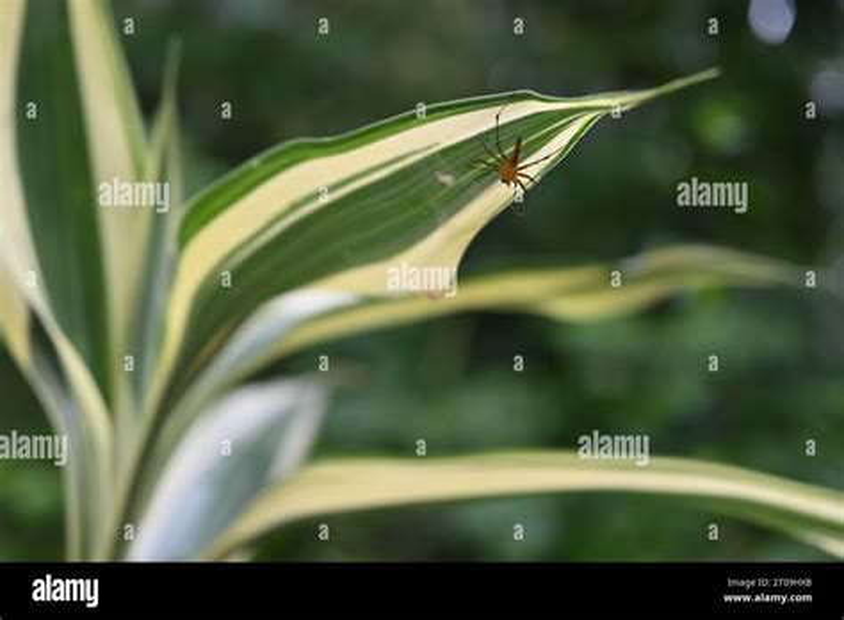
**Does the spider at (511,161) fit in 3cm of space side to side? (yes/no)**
yes

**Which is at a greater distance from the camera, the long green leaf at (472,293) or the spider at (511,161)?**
the long green leaf

